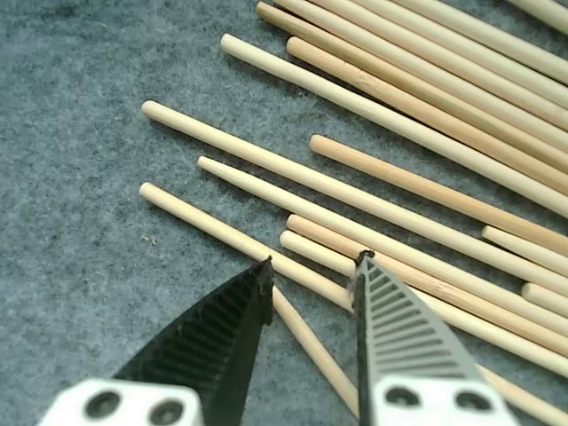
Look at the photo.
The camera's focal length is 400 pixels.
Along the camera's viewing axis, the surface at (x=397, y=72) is 129 mm out.
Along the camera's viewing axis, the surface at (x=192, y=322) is 98 mm out.
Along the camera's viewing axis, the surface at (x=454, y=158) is 127 mm out.
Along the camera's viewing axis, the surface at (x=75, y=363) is 144 mm out.
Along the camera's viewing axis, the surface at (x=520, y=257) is 127 mm out.
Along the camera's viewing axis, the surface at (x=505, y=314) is 125 mm out.
